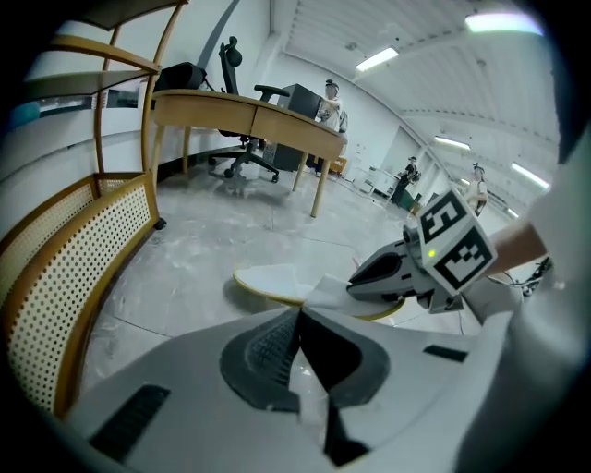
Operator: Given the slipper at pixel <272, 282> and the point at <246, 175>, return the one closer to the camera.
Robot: The slipper at pixel <272, 282>, I think.
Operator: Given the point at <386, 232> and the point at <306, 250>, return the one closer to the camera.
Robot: The point at <306, 250>, I think.
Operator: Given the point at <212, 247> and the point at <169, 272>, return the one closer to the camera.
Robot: The point at <169, 272>, I think.
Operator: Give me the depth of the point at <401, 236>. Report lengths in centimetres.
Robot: Somewhere near 124.4 cm.
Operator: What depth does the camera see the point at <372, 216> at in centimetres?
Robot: Roughly 140.7 cm.
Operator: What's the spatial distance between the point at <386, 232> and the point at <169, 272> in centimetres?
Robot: Looks like 140.0 cm.
